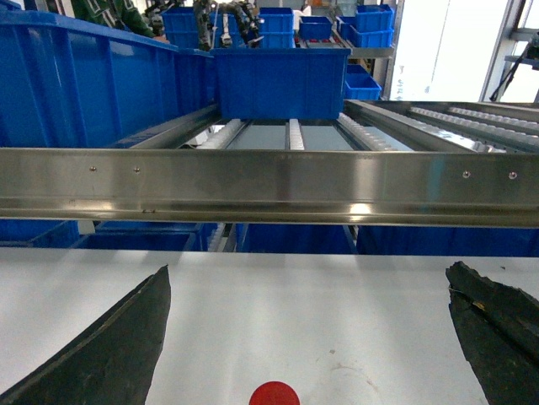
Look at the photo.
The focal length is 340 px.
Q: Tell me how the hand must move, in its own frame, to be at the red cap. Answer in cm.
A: left by 1; down by 15; forward by 6
